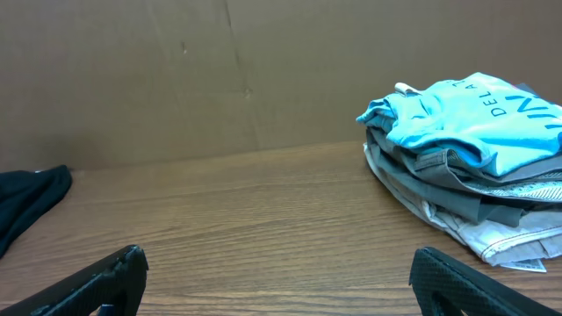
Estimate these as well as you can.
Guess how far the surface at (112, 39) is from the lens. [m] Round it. Measured from the camera, the surface at (112, 39) is 0.55 metres away.
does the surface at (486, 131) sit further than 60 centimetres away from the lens no
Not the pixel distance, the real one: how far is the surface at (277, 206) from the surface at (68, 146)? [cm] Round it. The real-world distance between the surface at (277, 206) and the surface at (68, 146) is approximately 56 centimetres.
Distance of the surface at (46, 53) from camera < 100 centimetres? yes
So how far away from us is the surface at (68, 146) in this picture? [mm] From the lens, the surface at (68, 146) is about 674 millimetres away.
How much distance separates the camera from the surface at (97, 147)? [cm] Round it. From the viewpoint of this photo, the surface at (97, 147) is 67 centimetres away.
